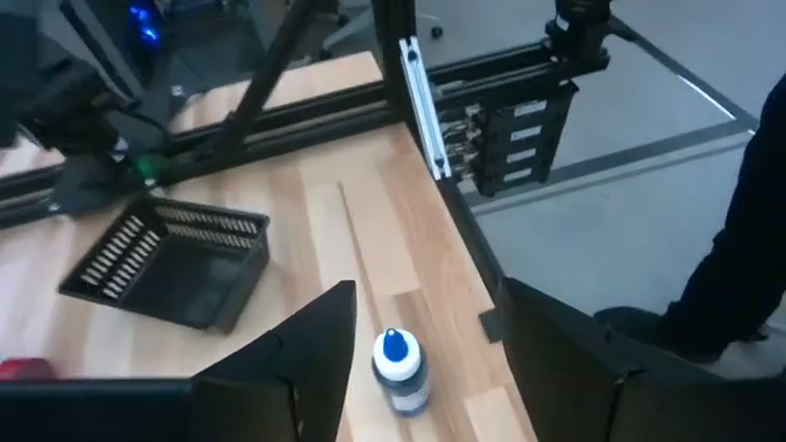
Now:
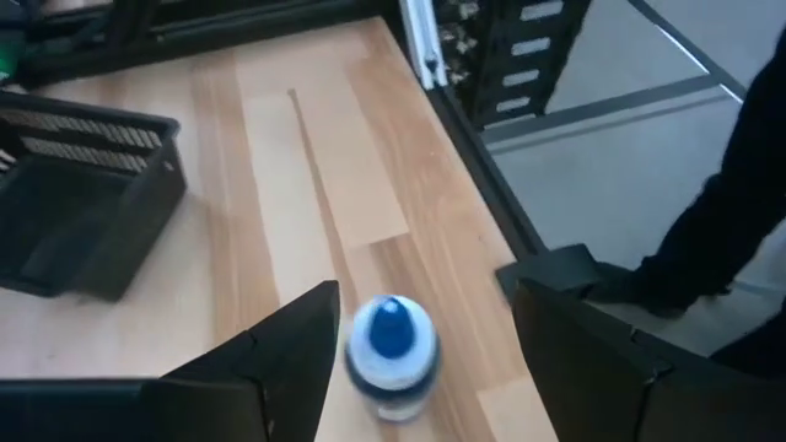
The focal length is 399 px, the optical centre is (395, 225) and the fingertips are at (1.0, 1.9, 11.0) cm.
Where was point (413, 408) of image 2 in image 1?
[415, 400]
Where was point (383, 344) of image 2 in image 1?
[390, 354]
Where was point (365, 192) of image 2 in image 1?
[390, 258]
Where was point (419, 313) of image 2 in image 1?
[411, 336]
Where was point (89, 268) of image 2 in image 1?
[223, 312]
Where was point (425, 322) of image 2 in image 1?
[414, 340]
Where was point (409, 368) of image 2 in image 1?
[405, 367]
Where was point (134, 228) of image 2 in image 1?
[243, 287]
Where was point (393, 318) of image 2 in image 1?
[395, 338]
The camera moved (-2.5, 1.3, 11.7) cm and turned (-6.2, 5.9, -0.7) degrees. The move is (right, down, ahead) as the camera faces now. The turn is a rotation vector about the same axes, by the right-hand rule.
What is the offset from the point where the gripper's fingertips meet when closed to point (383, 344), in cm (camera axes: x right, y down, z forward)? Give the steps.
Match in image 1: (390, 354)
Lens distortion: small
Corrected for the turn = (390, 354) rotated by (6.2, -5.9, 0.7) degrees = (348, 308)
Disparity in y = 308 - 344 = -36 px
Pixels from centre = 308 - 225 = 83 px
Depth = (focal length * move down - pixels from centre * move ahead) / disparity = (399 * 1.3 - 83 * 11.7) / (-36) = (518.7 - 971.1) / (-36) = -452.4 / (-36) = 12.6 cm
Right of the camera = (x - centre x) * depth / focal length = (383 - 395) * 12.6 / 399 = -0.4 cm
Down from the camera = (y - centre y) * depth / focal length = (344 - 225) * 12.6 / 399 = 3.8 cm
Offset = (right, down, depth) - fingertips = (-0.4, 3.8, 12.6) - (1.0, 1.9, 11.0) = (-1.4, 1.9, 1.6) cm
Between the fingers? no
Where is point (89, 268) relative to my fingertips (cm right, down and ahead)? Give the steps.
Match in image 1: (223, 312)
Lens distortion: small
Corrected for the turn = (223, 312) rotated by (6.2, -5.9, 0.7) degrees = (175, 268)
Disparity in x = 175 - 89 = 86 px
Pixels from centre = 175 - 395 = -220 px
Depth = (focal length * move right - pixels from centre * move ahead) / disparity = (399 * (-2.5) - (-220) * 11.7) / 86 = (-997.5 - (-2574)) / 86 = 1576.5 / 86 = 18.3 cm
Right of the camera ~ -14.3 cm
Down from the camera ~ 2.0 cm
Offset = (right, down, depth) - fingertips = (-14.3, 2.0, 18.3) - (1.0, 1.9, 11.0) = (-15.3, 0.1, 7.3) cm
Between the fingers? no
